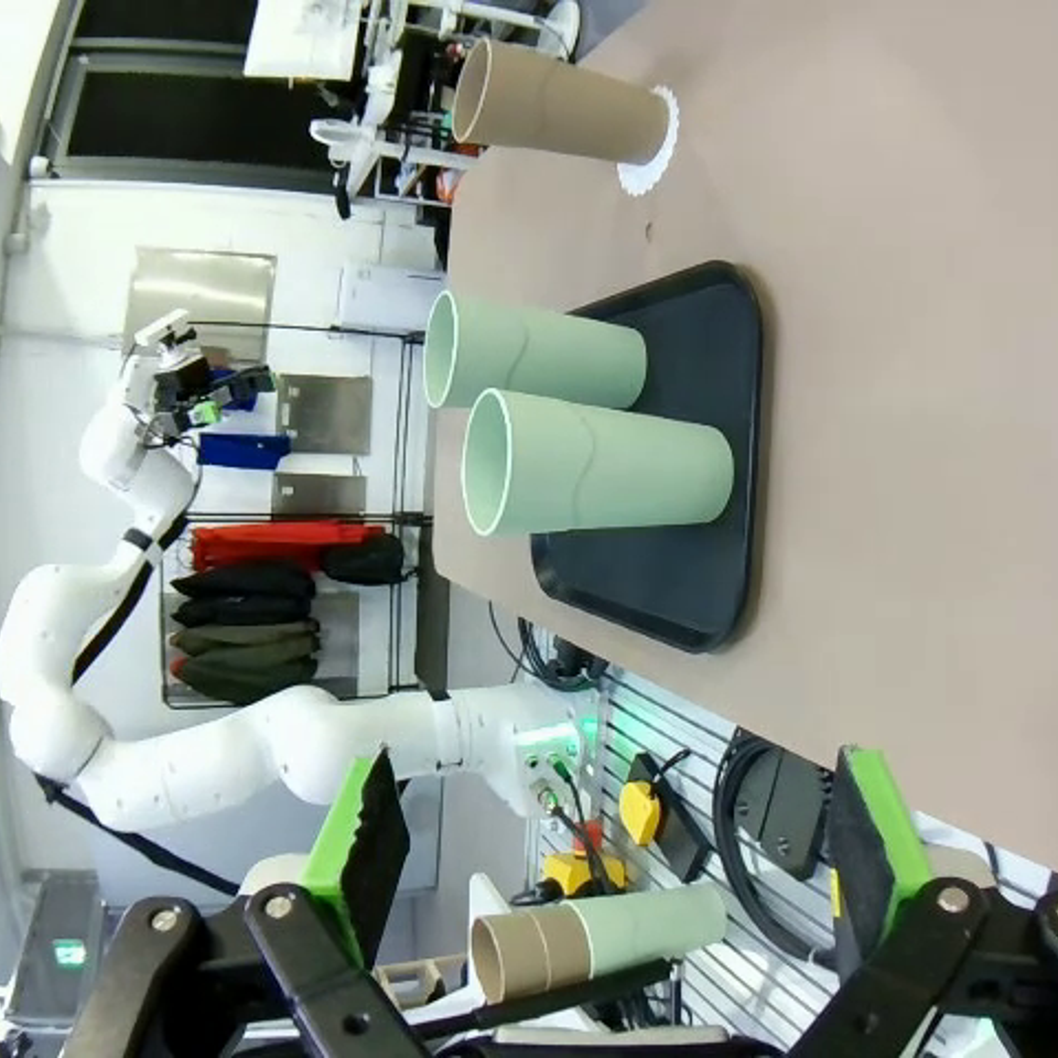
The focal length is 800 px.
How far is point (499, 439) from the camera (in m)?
0.494
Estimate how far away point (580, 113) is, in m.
0.540
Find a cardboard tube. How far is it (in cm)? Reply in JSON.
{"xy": [521, 98], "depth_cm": 51.1}
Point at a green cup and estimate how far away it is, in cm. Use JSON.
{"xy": [545, 463], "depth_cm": 43.9}
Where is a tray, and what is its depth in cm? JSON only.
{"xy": [673, 583], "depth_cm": 57.4}
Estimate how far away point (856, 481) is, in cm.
41.4
